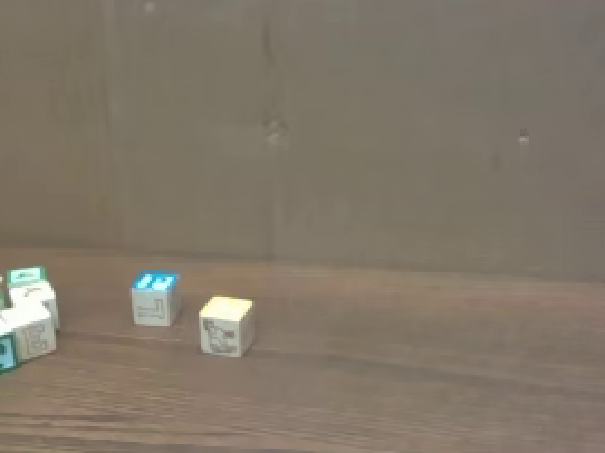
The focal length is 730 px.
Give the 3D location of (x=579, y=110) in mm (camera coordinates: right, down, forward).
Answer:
(194, -81, 569)

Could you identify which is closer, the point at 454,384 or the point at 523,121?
the point at 454,384

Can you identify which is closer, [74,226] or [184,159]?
[184,159]

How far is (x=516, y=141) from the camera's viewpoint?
1.914 ft

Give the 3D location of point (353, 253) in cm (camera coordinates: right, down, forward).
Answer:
(4.1, 2.4, 63.9)

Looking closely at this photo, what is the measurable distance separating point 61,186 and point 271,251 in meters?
0.21

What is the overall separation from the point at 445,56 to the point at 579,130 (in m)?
0.11

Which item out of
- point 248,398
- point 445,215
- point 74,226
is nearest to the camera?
point 248,398

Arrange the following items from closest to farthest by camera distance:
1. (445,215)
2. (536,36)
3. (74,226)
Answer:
1. (536,36)
2. (445,215)
3. (74,226)

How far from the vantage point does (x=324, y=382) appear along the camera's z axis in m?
0.47

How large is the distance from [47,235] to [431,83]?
1.267 ft

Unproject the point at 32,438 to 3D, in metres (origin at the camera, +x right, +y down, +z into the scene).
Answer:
(-0.160, 0.126, 0.403)

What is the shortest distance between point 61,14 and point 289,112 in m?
0.22

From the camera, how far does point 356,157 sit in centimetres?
61.1

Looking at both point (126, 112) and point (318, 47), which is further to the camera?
point (126, 112)

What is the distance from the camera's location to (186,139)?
2.084ft

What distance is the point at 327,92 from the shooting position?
1.964 ft

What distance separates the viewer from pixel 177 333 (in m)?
0.53

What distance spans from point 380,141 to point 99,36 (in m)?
0.25

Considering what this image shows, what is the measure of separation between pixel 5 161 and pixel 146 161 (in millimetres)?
152

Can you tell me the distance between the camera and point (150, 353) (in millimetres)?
499

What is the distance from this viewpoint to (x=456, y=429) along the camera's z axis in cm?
42.3

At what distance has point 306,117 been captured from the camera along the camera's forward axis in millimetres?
608
